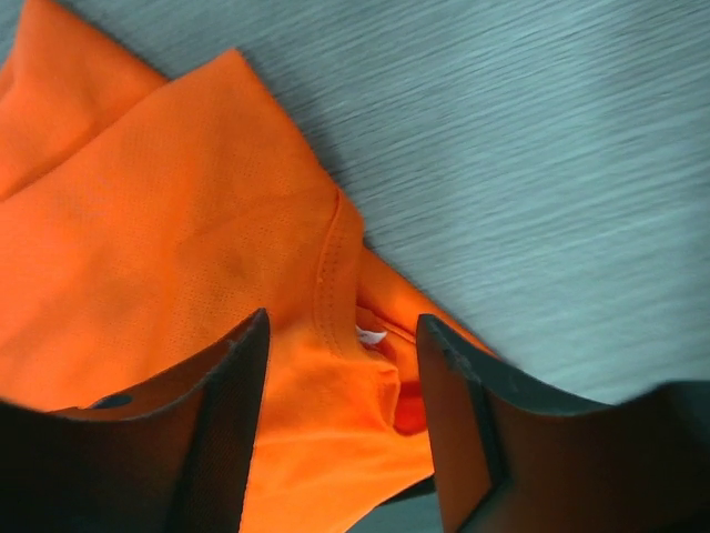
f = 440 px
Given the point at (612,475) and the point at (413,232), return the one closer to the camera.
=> The point at (612,475)
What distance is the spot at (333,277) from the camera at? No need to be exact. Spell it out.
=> Sixteen centimetres
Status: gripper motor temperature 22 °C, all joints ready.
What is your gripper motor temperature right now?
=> My gripper motor temperature is 22 °C.
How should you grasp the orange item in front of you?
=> Pinch a raised fold or edge of the fabric between your fingers and lift it gently so it doesn't slip or snag.
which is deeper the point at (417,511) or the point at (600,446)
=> The point at (417,511)
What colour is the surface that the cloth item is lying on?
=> Grey
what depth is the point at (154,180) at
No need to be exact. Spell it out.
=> Fifteen centimetres
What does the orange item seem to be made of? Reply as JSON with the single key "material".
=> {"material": "fabric"}
